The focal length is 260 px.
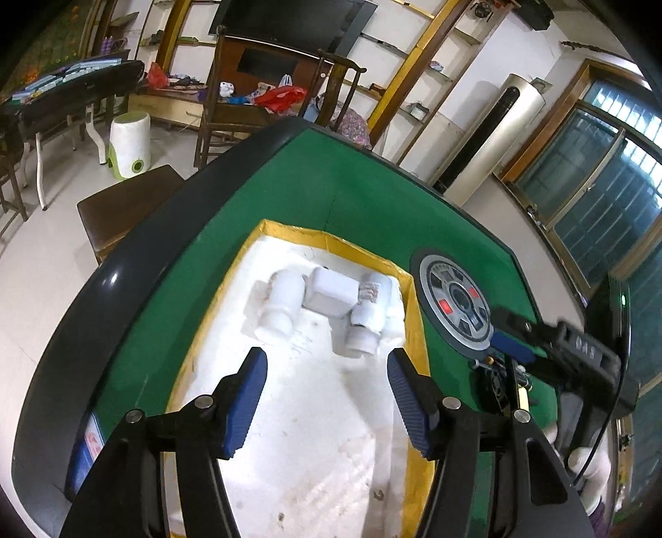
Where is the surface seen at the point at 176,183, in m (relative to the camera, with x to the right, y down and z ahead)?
(-0.473, -0.321, 0.655)

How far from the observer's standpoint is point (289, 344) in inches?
8.63

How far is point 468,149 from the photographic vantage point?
1.54 m

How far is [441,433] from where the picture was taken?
0.211ft

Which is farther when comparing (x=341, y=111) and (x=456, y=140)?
(x=456, y=140)

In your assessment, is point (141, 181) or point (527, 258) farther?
point (527, 258)

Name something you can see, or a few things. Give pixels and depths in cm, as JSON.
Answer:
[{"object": "stool", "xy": [130, 145], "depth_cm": 98.1}, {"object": "white box", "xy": [334, 292], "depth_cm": 23.2}, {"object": "labelled white bottle", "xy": [369, 311], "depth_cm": 23.5}]

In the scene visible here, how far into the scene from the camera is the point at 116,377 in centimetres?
13.5

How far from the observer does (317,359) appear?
22.3 cm

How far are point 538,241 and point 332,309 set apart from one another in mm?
1694

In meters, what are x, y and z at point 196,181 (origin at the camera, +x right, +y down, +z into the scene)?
(-0.176, -0.140, 0.291)

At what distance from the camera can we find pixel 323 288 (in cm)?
23.0

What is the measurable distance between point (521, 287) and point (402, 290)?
23.90 inches

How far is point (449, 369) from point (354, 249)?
200 mm

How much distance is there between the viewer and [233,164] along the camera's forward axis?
347 mm

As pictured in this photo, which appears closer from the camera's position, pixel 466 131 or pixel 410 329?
pixel 410 329

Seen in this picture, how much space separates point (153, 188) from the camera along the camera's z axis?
0.60 meters

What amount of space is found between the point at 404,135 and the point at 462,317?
6.825 ft
